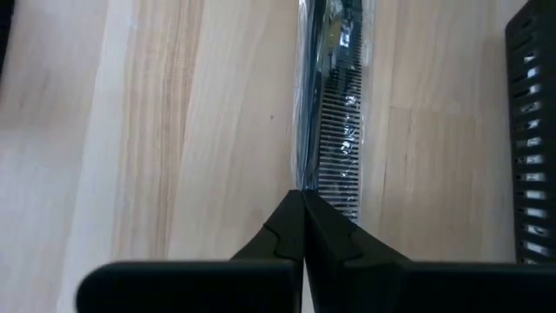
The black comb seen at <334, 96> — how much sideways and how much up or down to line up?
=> Just 1.4 cm to the right and 3.8 cm up.
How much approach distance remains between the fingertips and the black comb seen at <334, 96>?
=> That'd be 2.5 cm.
